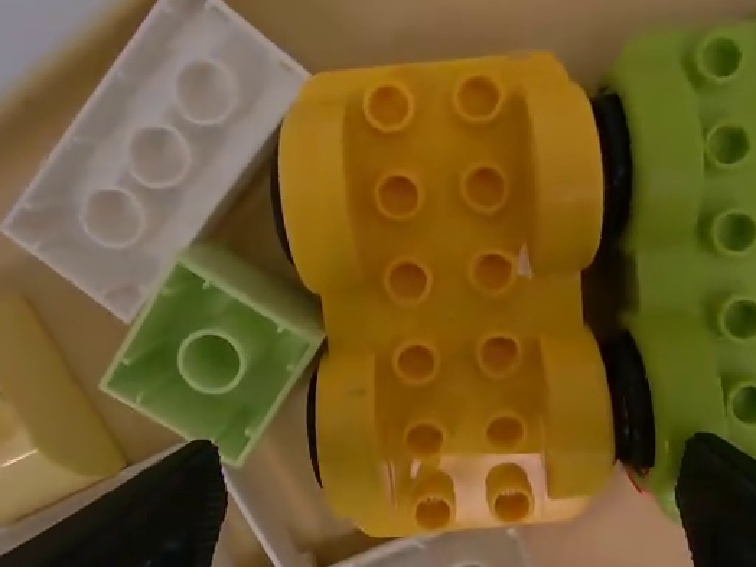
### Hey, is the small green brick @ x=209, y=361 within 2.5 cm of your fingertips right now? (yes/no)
No

